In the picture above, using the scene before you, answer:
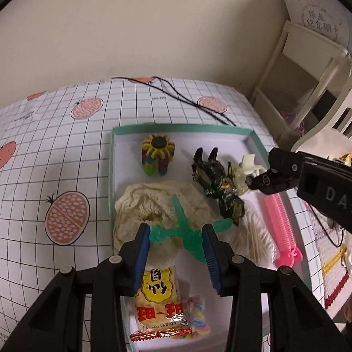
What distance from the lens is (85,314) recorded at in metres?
0.111

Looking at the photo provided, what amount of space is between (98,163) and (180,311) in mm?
202

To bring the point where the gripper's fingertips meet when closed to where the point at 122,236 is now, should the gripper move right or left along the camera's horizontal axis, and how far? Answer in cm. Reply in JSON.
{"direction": "left", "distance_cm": 4.5}

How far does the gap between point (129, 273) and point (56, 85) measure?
503mm

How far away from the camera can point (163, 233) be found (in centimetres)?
11.9

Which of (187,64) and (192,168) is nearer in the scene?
(192,168)

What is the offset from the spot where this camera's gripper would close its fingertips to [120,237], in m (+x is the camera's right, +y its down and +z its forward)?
(-0.048, 0.011, 0.005)

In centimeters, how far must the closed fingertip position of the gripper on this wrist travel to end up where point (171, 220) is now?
0.8

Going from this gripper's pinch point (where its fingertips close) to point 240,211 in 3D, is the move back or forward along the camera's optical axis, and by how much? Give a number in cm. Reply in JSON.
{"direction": "forward", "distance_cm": 3.5}

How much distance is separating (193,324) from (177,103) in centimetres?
34.2

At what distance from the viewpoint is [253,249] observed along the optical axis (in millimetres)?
151

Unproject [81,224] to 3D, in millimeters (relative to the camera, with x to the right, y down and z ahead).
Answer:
(-110, 55, 165)

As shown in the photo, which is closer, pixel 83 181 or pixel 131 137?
pixel 83 181

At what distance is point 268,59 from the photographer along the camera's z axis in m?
0.363

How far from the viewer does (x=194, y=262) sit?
16.3 cm

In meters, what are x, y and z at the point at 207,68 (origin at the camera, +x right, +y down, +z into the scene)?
(0.088, -0.306, 0.397)

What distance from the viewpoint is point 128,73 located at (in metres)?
0.371

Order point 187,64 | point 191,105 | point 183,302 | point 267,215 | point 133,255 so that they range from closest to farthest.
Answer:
point 133,255 → point 183,302 → point 267,215 → point 191,105 → point 187,64

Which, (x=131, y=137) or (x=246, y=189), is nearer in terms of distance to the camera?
(x=246, y=189)

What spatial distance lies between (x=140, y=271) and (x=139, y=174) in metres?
0.144

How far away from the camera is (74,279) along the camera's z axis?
0.059 meters

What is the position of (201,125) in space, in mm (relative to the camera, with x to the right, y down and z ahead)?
(38, -76, 243)

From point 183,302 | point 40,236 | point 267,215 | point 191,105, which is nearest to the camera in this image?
point 183,302

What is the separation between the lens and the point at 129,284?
0.207 ft

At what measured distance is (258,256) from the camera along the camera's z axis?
0.481 feet

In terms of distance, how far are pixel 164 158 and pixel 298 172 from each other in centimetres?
13.8
